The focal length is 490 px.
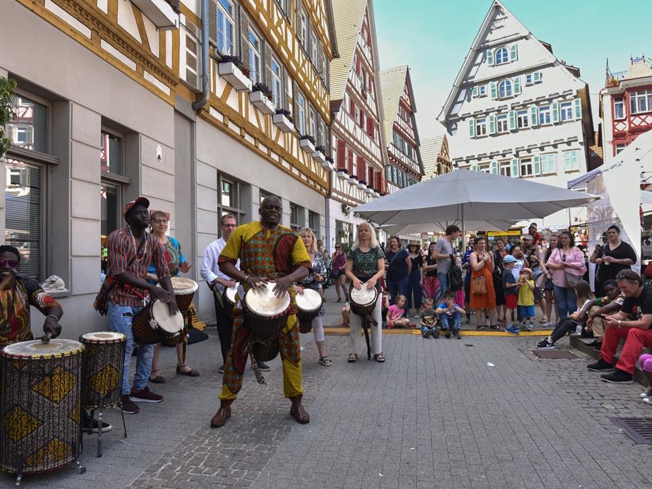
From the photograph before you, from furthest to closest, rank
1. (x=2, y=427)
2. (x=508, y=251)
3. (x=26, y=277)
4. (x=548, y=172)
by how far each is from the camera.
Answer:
(x=548, y=172) → (x=508, y=251) → (x=26, y=277) → (x=2, y=427)

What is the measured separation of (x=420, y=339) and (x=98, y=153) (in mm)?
5317

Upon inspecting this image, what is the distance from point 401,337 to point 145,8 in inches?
249

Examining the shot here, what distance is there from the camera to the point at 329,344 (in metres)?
7.49

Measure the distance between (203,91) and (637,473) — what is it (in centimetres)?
870

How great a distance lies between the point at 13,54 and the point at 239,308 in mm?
3669

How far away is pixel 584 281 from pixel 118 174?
23.5 ft

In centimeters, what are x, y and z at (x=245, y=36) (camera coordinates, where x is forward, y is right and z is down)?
(1160, -186, -487)

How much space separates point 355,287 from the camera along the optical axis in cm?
604

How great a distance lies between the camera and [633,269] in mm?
7910

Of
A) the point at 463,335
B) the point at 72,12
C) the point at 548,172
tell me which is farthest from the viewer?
the point at 548,172

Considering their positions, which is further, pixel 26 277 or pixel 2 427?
pixel 26 277

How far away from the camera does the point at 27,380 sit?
2884 millimetres

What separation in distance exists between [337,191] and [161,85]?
45.7 ft

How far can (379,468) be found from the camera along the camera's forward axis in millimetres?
3087

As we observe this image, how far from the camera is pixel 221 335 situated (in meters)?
5.59

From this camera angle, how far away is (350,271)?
623 centimetres

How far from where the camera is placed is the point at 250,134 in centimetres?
1185

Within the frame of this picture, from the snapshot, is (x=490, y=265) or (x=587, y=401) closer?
(x=587, y=401)

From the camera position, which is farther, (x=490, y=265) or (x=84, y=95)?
(x=490, y=265)

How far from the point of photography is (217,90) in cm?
1008

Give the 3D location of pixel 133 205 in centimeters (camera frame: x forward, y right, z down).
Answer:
(423, -160, -33)

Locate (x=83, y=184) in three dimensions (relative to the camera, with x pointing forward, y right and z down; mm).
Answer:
(6174, -2911, -723)
